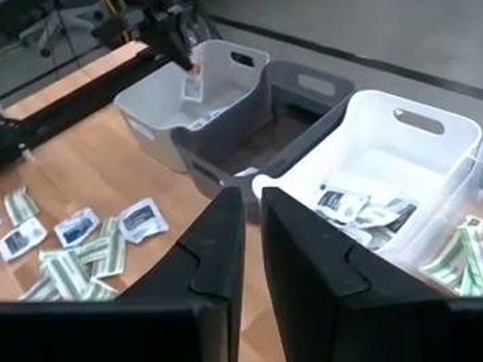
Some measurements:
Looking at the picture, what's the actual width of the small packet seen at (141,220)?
~47 mm
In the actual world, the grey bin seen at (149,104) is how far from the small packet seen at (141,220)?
~194 mm
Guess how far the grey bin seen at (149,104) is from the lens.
~649 mm
